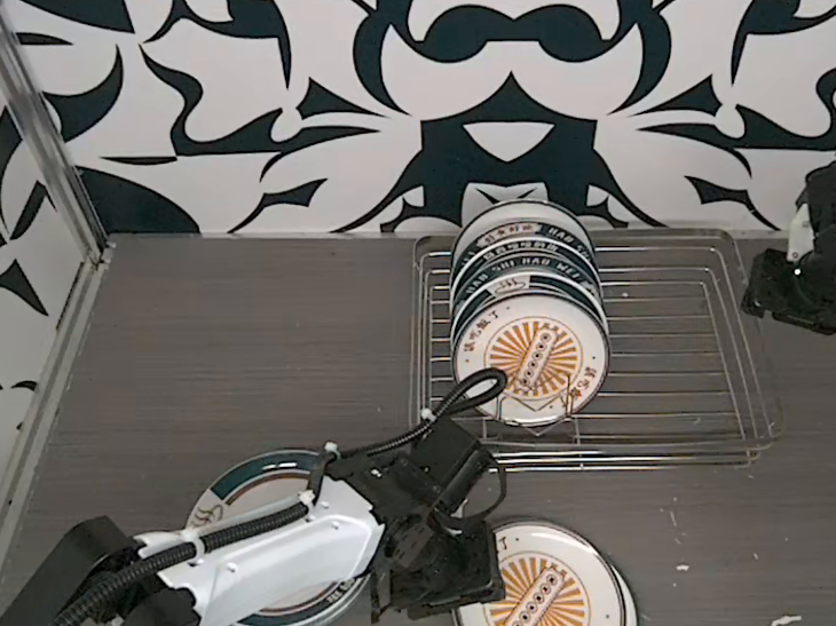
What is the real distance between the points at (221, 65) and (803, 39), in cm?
70.2
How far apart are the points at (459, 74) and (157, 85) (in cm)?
37.6
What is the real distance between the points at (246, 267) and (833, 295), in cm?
79.2
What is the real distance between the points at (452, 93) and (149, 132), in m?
0.40
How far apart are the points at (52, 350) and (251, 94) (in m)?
0.45
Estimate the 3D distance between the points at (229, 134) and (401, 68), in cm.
25.3
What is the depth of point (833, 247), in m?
0.73
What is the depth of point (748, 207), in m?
1.25
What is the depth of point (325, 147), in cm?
116.4
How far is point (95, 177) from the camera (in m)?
1.18
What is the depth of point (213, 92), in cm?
109.0
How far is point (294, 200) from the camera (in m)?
1.22
